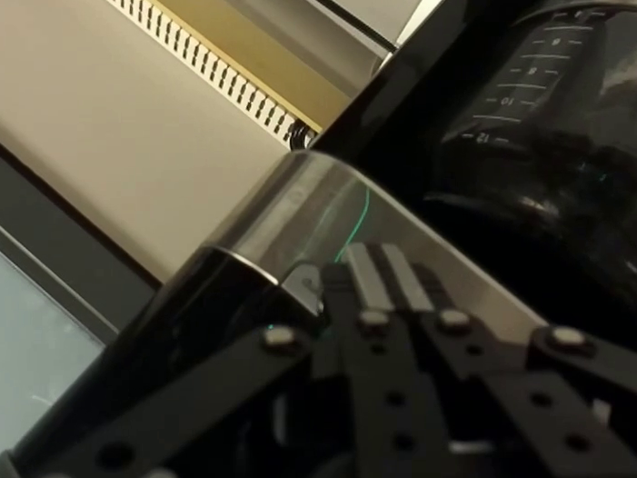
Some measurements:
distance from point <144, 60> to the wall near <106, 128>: 9.3 cm
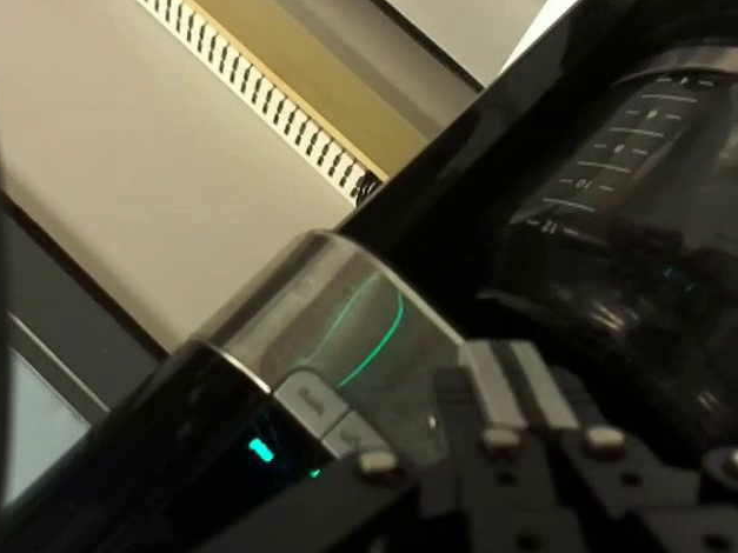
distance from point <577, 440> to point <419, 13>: 65.1 cm
